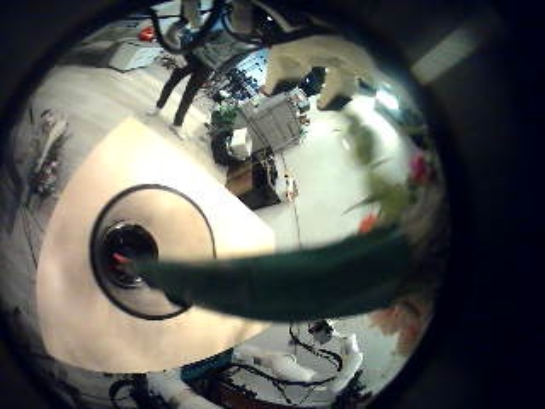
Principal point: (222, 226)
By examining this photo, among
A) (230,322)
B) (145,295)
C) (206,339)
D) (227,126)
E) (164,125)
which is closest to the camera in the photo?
(145,295)

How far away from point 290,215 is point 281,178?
525mm

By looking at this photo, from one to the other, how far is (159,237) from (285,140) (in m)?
2.429

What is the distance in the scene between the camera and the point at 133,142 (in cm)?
30.1

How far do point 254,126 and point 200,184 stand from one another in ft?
6.348

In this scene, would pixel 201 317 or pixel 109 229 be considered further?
pixel 201 317

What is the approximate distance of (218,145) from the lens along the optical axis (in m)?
1.817

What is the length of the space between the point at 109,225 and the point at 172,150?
1.219 feet

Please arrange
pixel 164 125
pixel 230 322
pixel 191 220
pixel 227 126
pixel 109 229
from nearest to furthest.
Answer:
pixel 109 229, pixel 191 220, pixel 230 322, pixel 164 125, pixel 227 126

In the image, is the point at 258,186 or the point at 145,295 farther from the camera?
the point at 258,186

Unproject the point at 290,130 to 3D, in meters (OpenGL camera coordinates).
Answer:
(1.100, 1.557, -1.579)

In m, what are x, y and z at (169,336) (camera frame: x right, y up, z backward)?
(-0.153, -0.320, -0.278)

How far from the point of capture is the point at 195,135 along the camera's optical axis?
165.9cm

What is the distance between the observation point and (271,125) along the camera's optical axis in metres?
1.581

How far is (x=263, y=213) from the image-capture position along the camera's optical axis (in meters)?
1.824

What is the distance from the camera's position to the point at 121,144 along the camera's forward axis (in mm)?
271

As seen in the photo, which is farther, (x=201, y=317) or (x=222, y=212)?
(x=222, y=212)

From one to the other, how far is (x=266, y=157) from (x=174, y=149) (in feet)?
5.518

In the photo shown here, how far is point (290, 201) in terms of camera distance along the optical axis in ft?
5.099

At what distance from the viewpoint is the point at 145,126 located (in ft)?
1.095

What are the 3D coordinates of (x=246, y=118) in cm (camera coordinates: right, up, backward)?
(36.4, 164.9, -154.5)

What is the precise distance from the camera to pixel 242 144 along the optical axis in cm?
156.1

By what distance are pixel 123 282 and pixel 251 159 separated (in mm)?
2115
